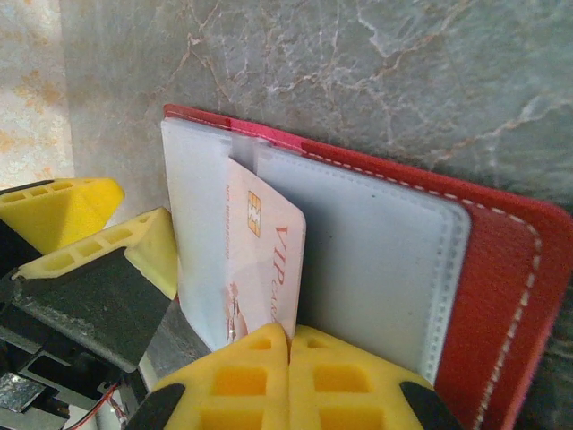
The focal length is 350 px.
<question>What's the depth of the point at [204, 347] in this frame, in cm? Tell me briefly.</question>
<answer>Maybe 17.9 cm.</answer>
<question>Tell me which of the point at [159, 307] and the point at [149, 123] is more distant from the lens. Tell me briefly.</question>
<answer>the point at [149, 123]</answer>
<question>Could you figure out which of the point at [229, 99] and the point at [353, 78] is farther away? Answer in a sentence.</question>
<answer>I'd go with the point at [229, 99].</answer>
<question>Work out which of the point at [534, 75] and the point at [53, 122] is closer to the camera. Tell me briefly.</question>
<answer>Going with the point at [534, 75].</answer>
